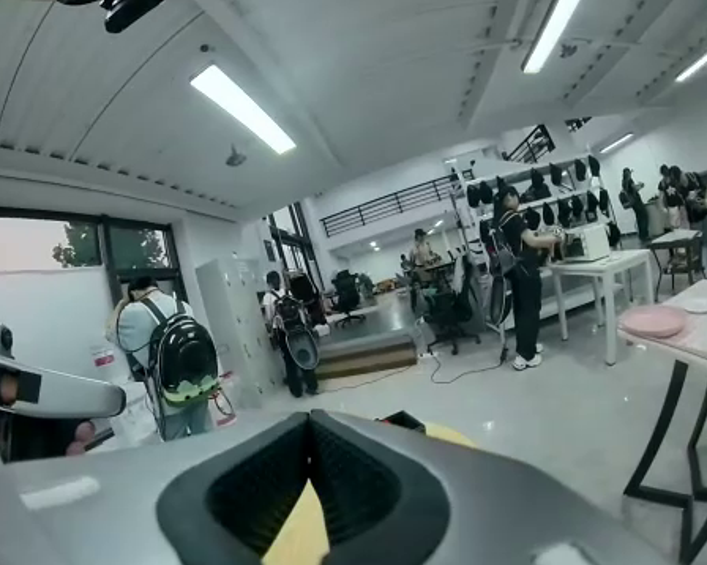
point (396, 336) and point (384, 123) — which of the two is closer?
point (384, 123)

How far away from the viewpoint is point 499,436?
1273mm

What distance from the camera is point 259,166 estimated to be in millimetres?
2733

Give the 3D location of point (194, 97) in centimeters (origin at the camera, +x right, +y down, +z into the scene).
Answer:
(-115.9, -148.8, 133.9)

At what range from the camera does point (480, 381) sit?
78.03 inches

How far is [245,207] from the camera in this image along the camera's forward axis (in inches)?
142.40

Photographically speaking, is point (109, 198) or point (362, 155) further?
point (362, 155)

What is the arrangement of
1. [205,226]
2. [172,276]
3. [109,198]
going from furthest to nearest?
1. [205,226]
2. [172,276]
3. [109,198]

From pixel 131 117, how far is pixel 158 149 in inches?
19.48

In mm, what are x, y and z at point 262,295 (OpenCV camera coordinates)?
(-1273, 186, 3189)

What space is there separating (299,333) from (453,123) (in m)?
3.562

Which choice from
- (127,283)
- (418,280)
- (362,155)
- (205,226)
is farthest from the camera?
(418,280)

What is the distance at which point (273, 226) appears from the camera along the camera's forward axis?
462.9 cm

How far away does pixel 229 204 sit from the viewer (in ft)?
11.063

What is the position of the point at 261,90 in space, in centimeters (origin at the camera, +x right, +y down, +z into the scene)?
(-67.6, -157.2, 154.7)

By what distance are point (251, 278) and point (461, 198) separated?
9.726ft

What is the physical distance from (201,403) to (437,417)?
5.519 feet

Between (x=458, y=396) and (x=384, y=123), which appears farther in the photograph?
(x=384, y=123)

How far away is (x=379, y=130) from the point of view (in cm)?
286.2

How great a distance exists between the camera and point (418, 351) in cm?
309.4

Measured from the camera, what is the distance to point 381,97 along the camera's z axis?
2.224 metres

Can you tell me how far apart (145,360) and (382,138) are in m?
3.535

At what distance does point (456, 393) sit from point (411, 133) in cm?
327.6
